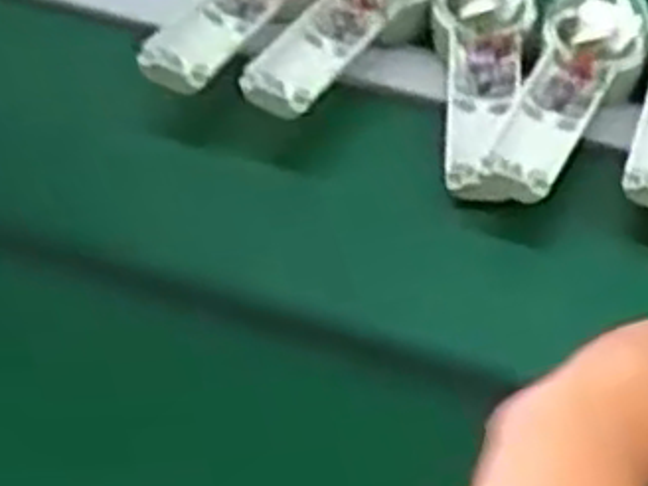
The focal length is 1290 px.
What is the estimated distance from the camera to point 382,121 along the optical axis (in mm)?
743

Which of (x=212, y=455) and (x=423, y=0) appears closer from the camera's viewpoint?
(x=212, y=455)

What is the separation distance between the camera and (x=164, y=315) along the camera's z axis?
67.5cm

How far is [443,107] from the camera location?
755mm

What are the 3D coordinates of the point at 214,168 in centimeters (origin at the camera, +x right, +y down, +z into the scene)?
(-5.9, -4.0, 73.3)

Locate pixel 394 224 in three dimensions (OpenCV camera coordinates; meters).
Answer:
(0.038, -0.010, 0.702)

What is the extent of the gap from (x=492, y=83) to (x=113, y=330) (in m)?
0.254

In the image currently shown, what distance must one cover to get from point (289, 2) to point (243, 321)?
21.7 centimetres

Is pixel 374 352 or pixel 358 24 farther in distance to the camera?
pixel 358 24

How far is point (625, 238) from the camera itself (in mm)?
681

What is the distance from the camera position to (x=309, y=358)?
661mm

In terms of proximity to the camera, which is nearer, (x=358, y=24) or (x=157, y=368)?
(x=157, y=368)

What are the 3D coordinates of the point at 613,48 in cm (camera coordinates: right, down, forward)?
(16.7, -11.3, 74.0)

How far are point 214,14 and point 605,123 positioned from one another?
0.240 meters

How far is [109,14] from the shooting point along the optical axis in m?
0.852

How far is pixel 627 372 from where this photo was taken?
42.2 centimetres

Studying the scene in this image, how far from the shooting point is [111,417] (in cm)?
70.2

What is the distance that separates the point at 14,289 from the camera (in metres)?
0.714

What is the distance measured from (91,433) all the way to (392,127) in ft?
0.772

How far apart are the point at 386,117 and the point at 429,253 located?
0.092m

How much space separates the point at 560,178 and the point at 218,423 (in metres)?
0.221
